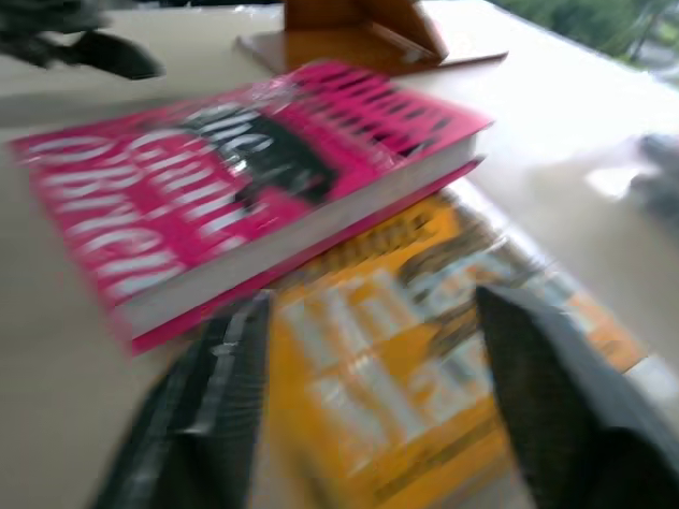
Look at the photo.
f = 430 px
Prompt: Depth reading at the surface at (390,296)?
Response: 195 mm.

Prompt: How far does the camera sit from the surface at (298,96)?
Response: 281 mm.

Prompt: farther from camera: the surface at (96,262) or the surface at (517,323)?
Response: The surface at (96,262).

